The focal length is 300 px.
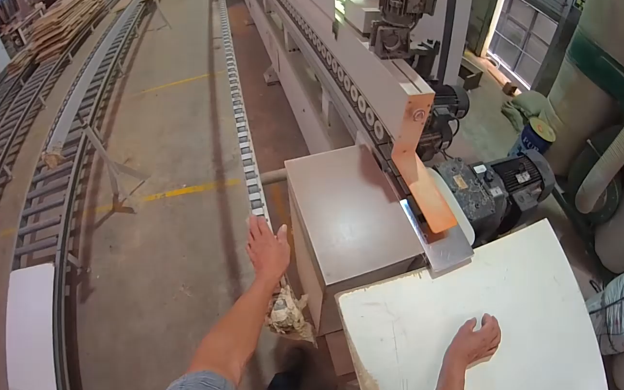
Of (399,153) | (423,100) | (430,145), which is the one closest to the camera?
(423,100)

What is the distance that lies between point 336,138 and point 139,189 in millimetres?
1653

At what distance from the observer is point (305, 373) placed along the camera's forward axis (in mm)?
1272

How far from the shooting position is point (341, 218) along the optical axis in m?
0.76

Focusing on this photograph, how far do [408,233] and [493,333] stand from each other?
34.3 cm

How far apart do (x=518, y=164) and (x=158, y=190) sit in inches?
87.85

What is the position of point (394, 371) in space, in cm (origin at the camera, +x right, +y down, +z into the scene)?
(18.4, 38.8, 55.6)

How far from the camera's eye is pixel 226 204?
1.89m

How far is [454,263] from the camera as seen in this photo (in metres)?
0.70

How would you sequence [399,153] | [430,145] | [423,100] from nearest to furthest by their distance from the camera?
1. [423,100]
2. [399,153]
3. [430,145]

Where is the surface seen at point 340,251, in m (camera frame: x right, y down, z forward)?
(0.068, 0.135, 0.707)

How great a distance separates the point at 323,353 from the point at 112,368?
1.26 meters

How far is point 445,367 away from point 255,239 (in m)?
0.53

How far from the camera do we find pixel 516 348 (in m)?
0.61

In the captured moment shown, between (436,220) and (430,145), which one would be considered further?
(430,145)

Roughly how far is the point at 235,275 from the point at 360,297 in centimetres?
105.1

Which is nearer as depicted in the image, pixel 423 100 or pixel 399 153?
pixel 423 100

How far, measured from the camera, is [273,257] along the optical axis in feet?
2.07

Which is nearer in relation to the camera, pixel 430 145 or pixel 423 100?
pixel 423 100

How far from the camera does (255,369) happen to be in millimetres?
1286

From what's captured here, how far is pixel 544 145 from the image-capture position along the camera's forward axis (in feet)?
6.39

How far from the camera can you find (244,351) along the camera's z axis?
434 millimetres

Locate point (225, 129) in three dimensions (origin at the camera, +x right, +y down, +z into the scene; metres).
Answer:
(-0.753, -0.575, 2.488)
